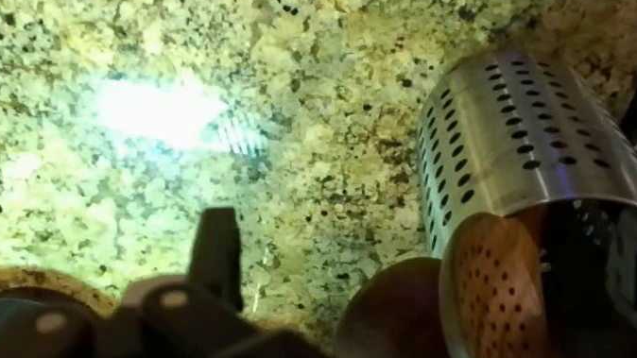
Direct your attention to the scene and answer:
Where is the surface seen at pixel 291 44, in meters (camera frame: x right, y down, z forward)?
(-0.018, -0.088, 0.453)

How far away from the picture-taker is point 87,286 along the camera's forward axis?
0.571m

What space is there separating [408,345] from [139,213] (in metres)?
0.322

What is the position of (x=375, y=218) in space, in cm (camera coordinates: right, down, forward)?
(4.2, 2.9, 51.6)

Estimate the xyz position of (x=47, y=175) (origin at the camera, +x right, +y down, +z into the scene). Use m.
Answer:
(-0.205, -0.003, 0.518)

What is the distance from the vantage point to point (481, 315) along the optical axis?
26.4cm

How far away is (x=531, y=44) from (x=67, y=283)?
40.5 centimetres

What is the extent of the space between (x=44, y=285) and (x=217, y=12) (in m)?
0.286

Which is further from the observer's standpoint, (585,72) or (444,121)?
(585,72)

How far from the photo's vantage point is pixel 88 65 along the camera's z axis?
470mm

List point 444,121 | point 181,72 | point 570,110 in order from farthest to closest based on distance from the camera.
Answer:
point 181,72, point 444,121, point 570,110

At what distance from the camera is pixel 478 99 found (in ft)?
1.283

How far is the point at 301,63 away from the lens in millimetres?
459

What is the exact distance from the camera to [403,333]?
0.262 m

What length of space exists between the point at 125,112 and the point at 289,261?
0.554 feet

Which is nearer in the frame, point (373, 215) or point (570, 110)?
point (570, 110)

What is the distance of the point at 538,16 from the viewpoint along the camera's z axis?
0.433m

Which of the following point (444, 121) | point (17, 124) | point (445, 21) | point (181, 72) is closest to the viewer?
point (444, 121)

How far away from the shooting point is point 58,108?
489 mm

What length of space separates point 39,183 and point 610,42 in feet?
1.357

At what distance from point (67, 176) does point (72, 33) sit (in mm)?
114

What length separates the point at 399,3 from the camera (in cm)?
43.5

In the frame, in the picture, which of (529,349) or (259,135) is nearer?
(529,349)
